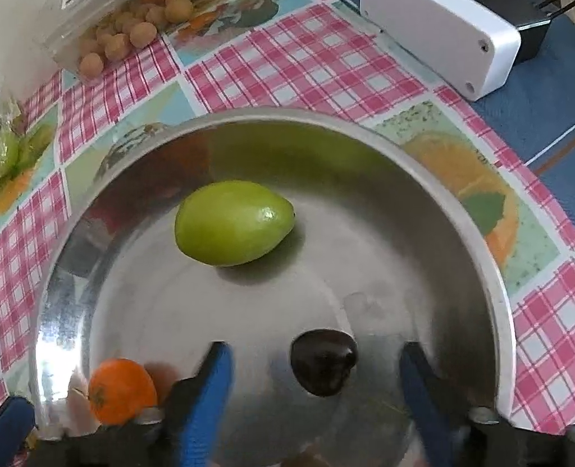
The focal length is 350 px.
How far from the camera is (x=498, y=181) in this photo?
0.509 feet

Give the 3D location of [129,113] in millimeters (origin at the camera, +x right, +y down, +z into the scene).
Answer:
(-122, -93, 234)

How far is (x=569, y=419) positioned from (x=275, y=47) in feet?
0.944

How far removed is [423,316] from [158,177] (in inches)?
5.99

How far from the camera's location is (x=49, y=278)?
162 millimetres

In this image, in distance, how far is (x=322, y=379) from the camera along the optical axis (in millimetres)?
126

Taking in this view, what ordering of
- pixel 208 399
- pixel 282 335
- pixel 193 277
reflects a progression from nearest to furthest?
pixel 208 399, pixel 282 335, pixel 193 277

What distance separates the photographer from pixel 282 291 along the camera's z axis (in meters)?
0.163

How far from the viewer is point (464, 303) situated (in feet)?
0.393

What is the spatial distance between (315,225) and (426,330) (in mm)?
72

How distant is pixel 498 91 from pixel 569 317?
0.467 feet

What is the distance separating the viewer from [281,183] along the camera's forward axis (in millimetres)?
176

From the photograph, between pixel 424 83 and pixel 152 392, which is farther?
pixel 424 83

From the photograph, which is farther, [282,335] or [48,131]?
[48,131]

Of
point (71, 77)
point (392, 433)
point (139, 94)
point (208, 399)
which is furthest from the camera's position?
point (71, 77)

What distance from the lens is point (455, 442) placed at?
0.060 m

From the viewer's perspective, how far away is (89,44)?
0.797 feet

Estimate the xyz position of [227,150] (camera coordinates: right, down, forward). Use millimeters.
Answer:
(-31, -43, 175)

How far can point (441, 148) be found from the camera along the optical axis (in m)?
0.170

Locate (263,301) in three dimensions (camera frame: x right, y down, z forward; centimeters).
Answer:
(-1.2, 3.2, 16.3)

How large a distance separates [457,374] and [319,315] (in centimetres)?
6.7

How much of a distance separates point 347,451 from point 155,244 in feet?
0.482

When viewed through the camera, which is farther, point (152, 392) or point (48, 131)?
point (48, 131)
